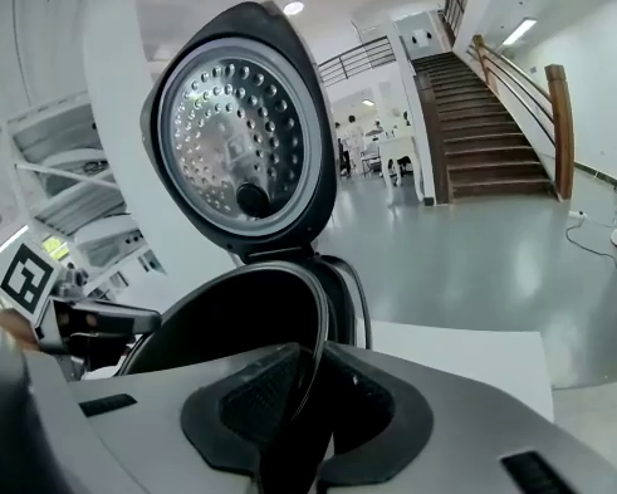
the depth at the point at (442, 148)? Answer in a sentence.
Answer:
In this image, the depth of the point at (442, 148) is roughly 148.7 cm.
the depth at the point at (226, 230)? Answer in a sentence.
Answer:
In this image, the depth of the point at (226, 230) is roughly 26.7 cm.
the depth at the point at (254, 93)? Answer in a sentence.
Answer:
In this image, the depth of the point at (254, 93) is roughly 15.1 cm.
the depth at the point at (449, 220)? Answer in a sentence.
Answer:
In this image, the depth of the point at (449, 220) is roughly 155.1 cm.
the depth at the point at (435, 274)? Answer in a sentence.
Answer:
In this image, the depth of the point at (435, 274) is roughly 113.8 cm.
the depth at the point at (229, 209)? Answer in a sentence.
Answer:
In this image, the depth of the point at (229, 209) is roughly 25.2 cm.
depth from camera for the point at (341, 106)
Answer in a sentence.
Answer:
The distance between the lens and the point at (341, 106) is 445.5 cm.
